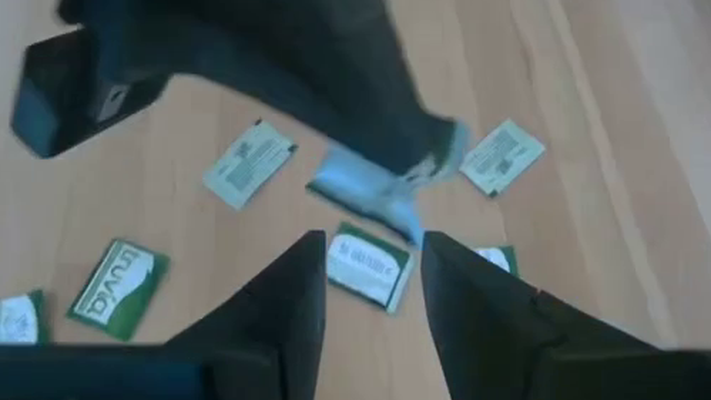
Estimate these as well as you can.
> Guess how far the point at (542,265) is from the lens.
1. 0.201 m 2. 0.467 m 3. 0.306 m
3
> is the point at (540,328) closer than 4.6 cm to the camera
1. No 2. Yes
1
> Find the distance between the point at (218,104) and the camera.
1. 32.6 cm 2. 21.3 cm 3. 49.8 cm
1
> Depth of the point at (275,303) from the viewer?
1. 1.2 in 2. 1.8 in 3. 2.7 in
3
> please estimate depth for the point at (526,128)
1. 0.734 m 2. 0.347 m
2
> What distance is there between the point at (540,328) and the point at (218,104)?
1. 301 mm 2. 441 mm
1
